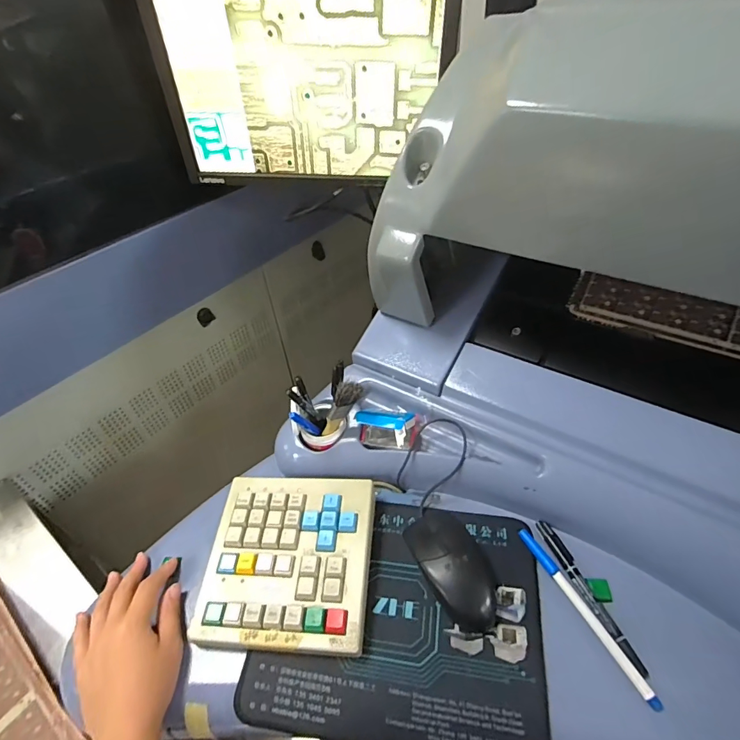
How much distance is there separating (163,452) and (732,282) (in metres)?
0.98

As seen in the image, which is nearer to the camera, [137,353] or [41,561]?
[41,561]

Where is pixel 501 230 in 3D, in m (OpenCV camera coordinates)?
(0.186, -0.198, 0.618)

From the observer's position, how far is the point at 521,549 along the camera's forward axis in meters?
0.43

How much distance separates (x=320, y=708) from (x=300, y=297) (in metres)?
0.87

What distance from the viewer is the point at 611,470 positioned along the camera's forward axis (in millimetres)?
421

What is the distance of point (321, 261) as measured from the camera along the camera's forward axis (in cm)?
108.1

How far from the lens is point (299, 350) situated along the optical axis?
45.59 inches

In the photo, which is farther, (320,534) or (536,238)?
(536,238)

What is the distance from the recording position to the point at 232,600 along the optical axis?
40.6cm

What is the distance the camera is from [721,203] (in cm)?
38.1

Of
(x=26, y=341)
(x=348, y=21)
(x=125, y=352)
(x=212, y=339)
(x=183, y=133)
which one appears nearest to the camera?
(x=348, y=21)

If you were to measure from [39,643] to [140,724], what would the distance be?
26.5 cm

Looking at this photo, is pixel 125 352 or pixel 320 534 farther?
pixel 125 352

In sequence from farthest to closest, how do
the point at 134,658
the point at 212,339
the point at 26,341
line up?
the point at 212,339 → the point at 26,341 → the point at 134,658

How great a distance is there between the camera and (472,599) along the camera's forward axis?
1.295 feet

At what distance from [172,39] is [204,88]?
2.26 inches

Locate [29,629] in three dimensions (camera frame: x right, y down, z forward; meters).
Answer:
(-0.404, 0.308, 0.517)

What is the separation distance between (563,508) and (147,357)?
740 mm

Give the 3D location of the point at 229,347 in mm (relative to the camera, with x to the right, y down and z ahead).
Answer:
(-313, -50, 973)

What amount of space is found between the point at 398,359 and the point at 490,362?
13.8 centimetres

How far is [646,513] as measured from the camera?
0.41 metres

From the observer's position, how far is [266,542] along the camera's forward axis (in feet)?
1.43
